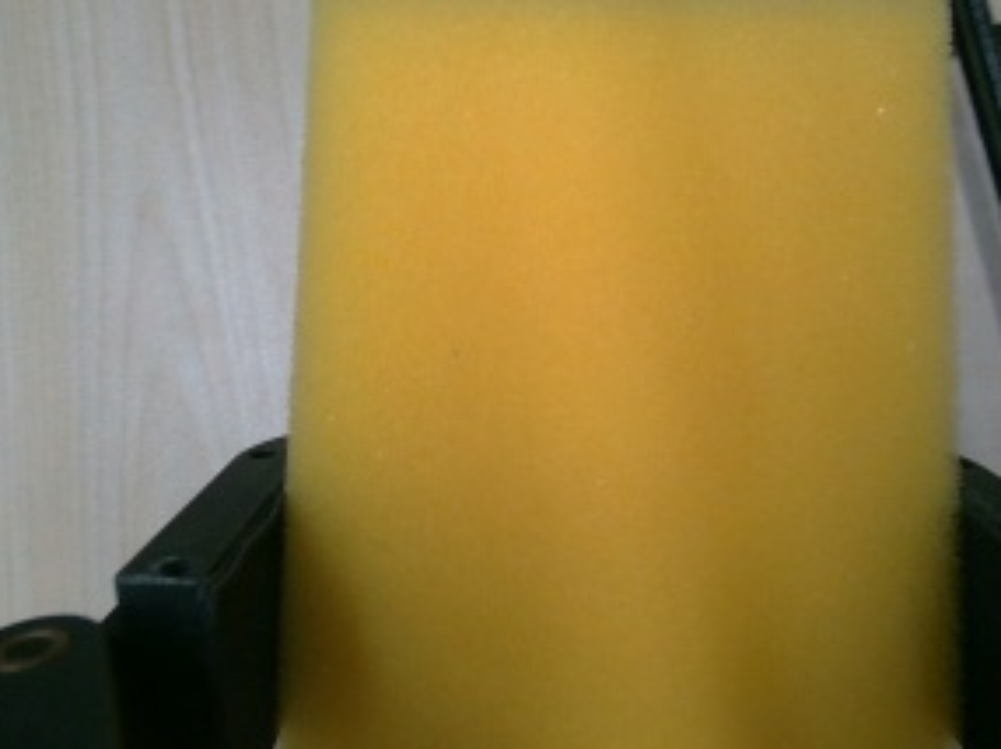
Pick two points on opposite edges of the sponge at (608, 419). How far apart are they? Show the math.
Actual size ≈ 6.1 cm
Endpoints: (292, 419), (950, 419)
Apparent size = 950 - 292 = 658 px
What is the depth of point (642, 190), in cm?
6.5
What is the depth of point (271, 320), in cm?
17.7
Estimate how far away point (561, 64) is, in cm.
6.7
